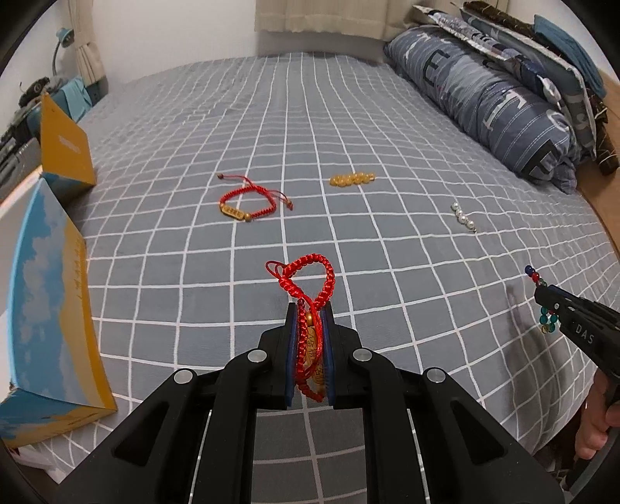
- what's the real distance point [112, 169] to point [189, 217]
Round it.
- 11 inches
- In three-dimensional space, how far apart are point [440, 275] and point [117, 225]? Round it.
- 15 inches
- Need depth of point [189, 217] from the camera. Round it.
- 10 inches
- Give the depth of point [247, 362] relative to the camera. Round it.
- 3 inches
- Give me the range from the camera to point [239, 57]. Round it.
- 30 inches
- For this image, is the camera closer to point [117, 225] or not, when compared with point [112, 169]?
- yep
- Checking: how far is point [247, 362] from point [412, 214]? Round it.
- 10 inches
